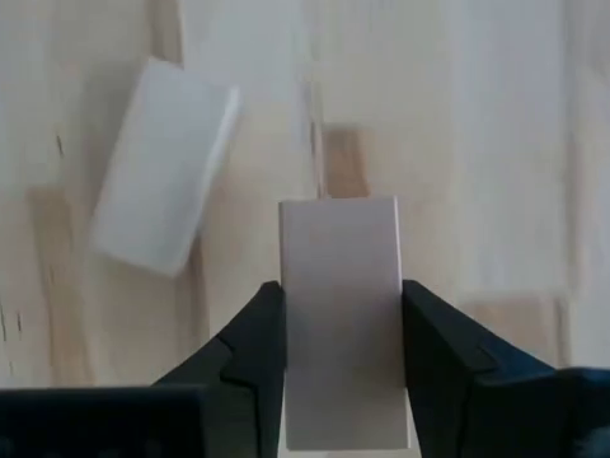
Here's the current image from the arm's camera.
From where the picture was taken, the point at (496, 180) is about 14 centimetres away.
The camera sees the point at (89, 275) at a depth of 14 centimetres.
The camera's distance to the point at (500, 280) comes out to 14 centimetres.
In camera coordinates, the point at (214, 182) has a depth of 14 centimetres.
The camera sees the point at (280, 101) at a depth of 13 centimetres.
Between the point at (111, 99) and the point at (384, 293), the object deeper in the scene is the point at (111, 99).
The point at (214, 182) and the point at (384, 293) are 7 centimetres apart.
